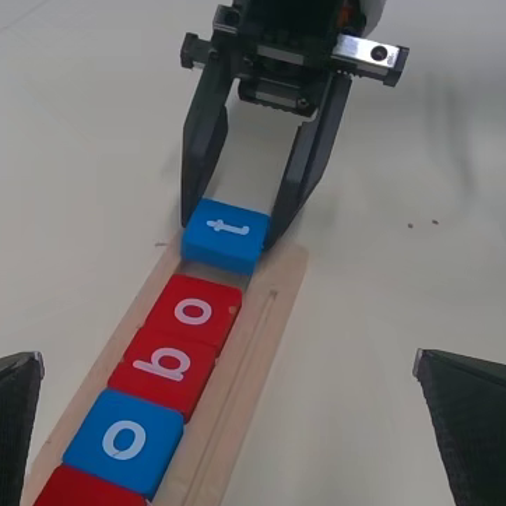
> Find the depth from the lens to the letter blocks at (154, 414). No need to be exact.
18 cm
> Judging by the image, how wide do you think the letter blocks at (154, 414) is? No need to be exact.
3 cm
